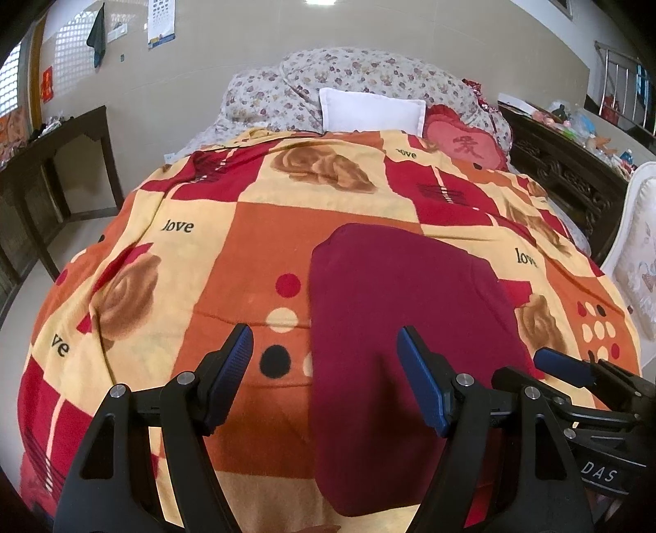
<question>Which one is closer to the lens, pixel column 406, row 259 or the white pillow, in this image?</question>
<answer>pixel column 406, row 259</answer>
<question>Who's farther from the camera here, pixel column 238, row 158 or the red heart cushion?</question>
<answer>the red heart cushion</answer>
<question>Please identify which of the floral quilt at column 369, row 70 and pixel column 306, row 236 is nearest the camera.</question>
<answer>pixel column 306, row 236</answer>
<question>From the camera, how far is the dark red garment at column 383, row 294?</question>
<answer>about 7.5 inches</answer>
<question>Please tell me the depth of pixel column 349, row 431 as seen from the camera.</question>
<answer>about 4.8 inches</answer>
